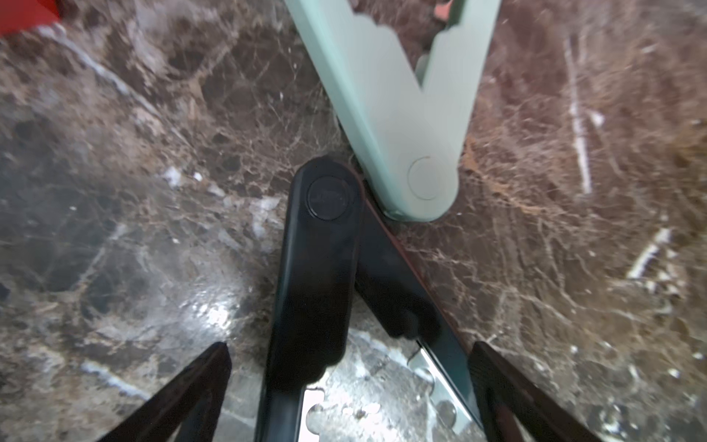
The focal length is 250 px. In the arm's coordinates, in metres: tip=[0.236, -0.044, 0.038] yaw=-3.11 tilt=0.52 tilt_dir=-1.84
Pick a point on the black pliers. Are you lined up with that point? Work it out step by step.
Black pliers: pixel (317, 268)
Spot straight below the gripper: (347, 352)
Offset right in the picture: about -0.011 m
Offset up in the picture: about 0.030 m
Picture right, in the arm's axes = (cos(yaw), sin(yaw)) = (cos(-3.11), sin(-3.11)) = (-1.000, -0.032)
Picture up, in the arm's axes = (-sin(yaw), cos(yaw)) = (0.032, -1.000)
Move = offset right * picture right + offset up * picture up = -0.011 * (-1.000, -0.032) + 0.030 * (0.032, -1.000) = (0.012, -0.030) m
Target = tip + move = (0.236, -0.044) + (0.012, -0.030) = (0.248, -0.074) m
Distance to move = sqrt(0.012^2 + (-0.030)^2) = 0.032 m
Lined up (within 0.02 m)? 0.032 >= 0.02, so no
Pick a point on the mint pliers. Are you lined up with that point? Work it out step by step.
Mint pliers: pixel (401, 114)
Spot straight below the gripper: (347, 352)
Offset right in the picture: about 0.023 m
Offset up in the picture: about 0.088 m
Picture right, in the arm's axes = (cos(yaw), sin(yaw)) = (cos(-3.11), sin(-3.11)) = (-1.000, -0.032)
Picture up, in the arm's axes = (-sin(yaw), cos(yaw)) = (0.032, -1.000)
Move = offset right * picture right + offset up * picture up = 0.023 * (-1.000, -0.032) + 0.088 * (0.032, -1.000) = (-0.020, -0.089) m
Target = tip + move = (0.236, -0.044) + (-0.020, -0.089) = (0.216, -0.133) m
Distance to move = sqrt((-0.020)^2 + (-0.089)^2) = 0.091 m
Lined up (within 0.02 m)? 0.091 >= 0.02, so no
